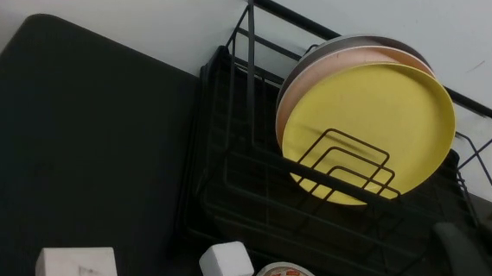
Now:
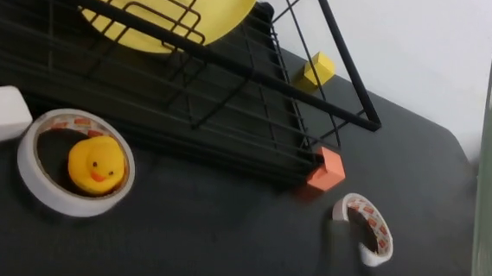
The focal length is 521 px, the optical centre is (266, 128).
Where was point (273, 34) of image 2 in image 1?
[460, 181]
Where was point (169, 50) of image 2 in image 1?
[364, 202]
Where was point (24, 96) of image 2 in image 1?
[247, 250]
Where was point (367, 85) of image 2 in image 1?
out of view
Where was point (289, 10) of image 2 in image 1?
[475, 156]
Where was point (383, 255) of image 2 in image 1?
out of view
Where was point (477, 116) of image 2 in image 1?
out of view
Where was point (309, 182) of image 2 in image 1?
out of view
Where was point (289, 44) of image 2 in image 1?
[478, 189]
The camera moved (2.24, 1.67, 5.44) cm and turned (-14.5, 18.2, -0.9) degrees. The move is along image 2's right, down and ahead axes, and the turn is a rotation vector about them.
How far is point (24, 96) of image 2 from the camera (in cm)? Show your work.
In image 1: (247, 250)
Lens distortion: small
Without the rotation = (247, 250) rotated by (14.5, -18.2, 0.9) degrees = (74, 117)
Disparity in x = 74 - 24 = 50 px
Pixels from centre = 74 - 266 = -192 px
Depth = (focal length * move right - pixels from centre * move ahead) / disparity = (521 * 2.24 - (-192) * 5.44) / 50 = (1167.04 - (-1044.48)) / 50 = 2211.52 / 50 = 44.2 cm
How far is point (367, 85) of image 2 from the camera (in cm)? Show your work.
In image 1: out of view, so can't triangulate
Depth: about 103.0 cm
